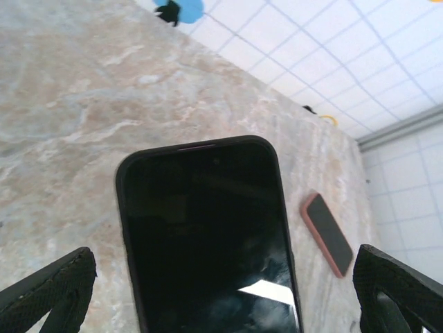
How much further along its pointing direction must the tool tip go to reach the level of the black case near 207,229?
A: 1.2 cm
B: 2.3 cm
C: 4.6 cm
B
